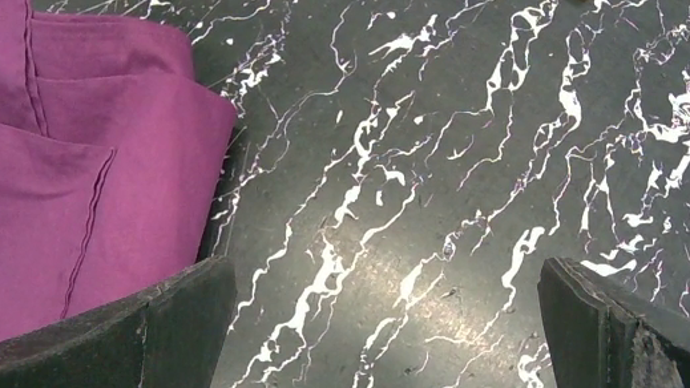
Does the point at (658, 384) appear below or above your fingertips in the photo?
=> below
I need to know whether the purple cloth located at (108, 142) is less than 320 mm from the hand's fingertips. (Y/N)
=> Y
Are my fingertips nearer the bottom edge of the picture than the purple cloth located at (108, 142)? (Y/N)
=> Y
